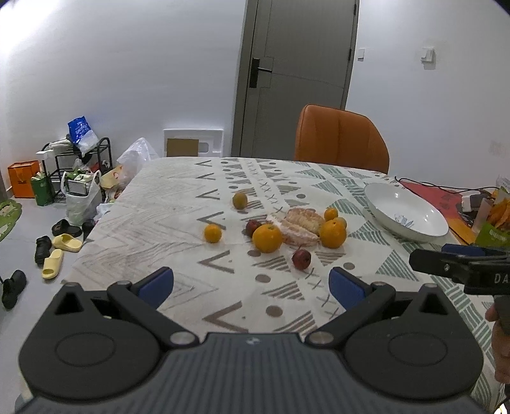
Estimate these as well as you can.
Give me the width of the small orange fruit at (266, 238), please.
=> About 3.8 cm
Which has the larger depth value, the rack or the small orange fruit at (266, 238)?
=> The rack
